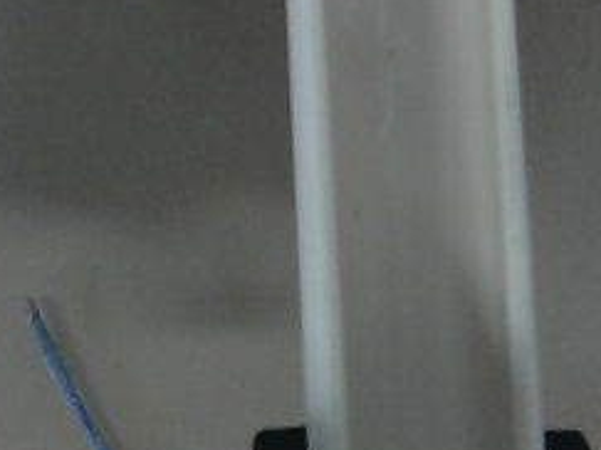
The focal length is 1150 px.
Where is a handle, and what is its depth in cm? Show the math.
Position in the image: (426, 431)
Opposite edges: (302, 291), (529, 283)
Size in the image = √((529 − 302)² + (291 − 283)²) = 227 px
Real size ≈ 3.2 cm
Distance from the camera = focal length × real size ÷ size in the image = 1150 × 3.2 ÷ 227 = 16.2 cm
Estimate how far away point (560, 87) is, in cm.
25.5
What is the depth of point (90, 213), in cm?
25.7
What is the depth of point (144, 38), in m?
0.249
